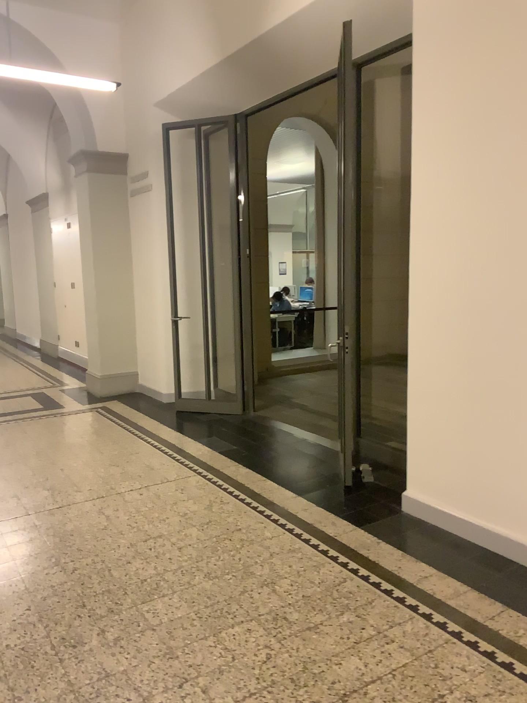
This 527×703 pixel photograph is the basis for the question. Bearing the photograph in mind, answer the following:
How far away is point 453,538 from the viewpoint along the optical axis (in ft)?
10.9

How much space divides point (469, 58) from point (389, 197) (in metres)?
1.81

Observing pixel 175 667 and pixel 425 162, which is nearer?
pixel 175 667

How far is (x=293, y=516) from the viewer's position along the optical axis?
12.0ft

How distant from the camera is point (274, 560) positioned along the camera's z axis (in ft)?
10.2

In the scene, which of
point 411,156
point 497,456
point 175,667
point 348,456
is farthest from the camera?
point 348,456

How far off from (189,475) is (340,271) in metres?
2.02

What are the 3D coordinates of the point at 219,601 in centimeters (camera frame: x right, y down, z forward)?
(-20, 120, 272)

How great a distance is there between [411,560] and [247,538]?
0.92 metres

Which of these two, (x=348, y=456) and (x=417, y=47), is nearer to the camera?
(x=417, y=47)

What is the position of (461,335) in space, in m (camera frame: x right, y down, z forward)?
(1.12, -0.05, 3.29)

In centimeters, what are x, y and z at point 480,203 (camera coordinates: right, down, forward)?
(115, -74, 308)

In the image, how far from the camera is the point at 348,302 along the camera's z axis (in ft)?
15.6

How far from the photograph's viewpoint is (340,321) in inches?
193

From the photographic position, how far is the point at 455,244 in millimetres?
3258

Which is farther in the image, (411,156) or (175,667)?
(411,156)

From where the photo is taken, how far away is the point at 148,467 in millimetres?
4574

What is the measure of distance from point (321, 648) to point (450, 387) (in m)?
1.64

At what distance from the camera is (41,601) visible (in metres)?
2.76

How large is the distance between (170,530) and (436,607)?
1.58m

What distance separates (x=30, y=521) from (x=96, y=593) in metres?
1.06

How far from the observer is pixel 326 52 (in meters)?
4.55

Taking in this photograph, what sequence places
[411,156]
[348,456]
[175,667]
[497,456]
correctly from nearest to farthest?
1. [175,667]
2. [497,456]
3. [411,156]
4. [348,456]
